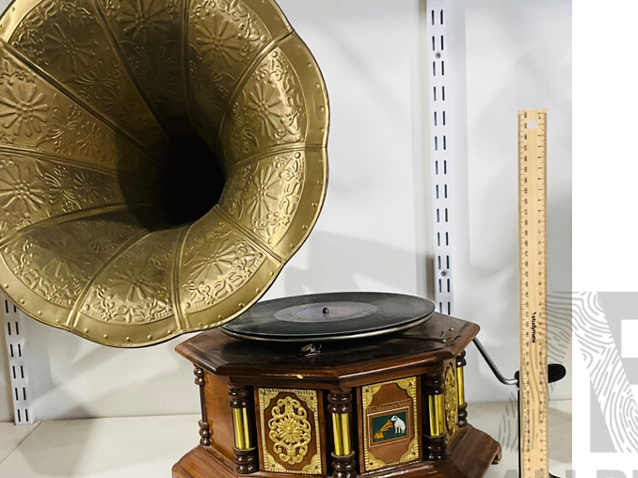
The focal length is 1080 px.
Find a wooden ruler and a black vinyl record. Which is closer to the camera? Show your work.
Wooden ruler: pixel (533, 317), depth ~ 124.2 cm
Black vinyl record: pixel (329, 317), depth ~ 141.4 cm
Compare the depths: 124.2 < 141.4
Answer: wooden ruler
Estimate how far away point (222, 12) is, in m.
1.29
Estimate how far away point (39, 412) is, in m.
1.76
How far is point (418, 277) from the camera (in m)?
1.68
